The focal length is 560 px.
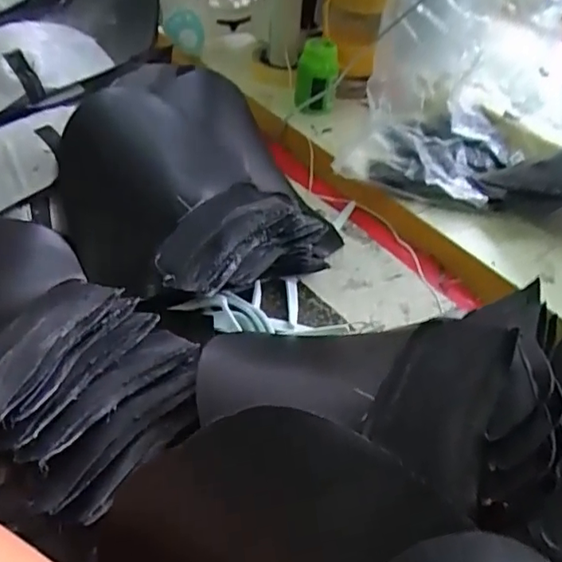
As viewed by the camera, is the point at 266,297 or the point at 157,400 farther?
the point at 266,297

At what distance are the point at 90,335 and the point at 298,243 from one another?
185mm

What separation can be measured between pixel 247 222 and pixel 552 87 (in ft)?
1.364

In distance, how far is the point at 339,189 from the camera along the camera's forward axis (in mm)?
567

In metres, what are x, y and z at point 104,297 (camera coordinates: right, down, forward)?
(-0.121, 0.011, 0.382)

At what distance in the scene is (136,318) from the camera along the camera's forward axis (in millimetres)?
388

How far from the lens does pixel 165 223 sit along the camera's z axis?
46.3cm

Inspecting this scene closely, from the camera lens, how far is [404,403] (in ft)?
0.955

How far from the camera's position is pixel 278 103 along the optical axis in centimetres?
74.3

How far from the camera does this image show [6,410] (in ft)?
0.993

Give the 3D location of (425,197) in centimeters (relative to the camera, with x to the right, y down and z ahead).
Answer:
(14.1, -8.2, 54.2)

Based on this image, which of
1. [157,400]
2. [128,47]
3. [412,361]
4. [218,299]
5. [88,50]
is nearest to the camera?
[412,361]

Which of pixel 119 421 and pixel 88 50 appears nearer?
pixel 119 421

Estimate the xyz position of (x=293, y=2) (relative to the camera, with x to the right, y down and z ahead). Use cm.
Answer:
(1.5, -34.0, 67.8)

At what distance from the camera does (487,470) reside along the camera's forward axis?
258 mm

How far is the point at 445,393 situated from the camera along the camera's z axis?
0.280 meters

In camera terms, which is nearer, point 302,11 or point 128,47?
point 128,47

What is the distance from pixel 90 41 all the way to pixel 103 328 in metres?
0.285

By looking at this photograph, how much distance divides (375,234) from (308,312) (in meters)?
0.146

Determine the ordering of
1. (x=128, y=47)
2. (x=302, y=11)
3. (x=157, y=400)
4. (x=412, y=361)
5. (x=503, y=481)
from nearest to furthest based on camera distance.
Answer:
(x=503, y=481)
(x=412, y=361)
(x=157, y=400)
(x=128, y=47)
(x=302, y=11)

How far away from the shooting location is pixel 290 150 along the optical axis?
658mm

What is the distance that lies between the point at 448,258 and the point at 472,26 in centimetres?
25.5

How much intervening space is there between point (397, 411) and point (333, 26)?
454mm
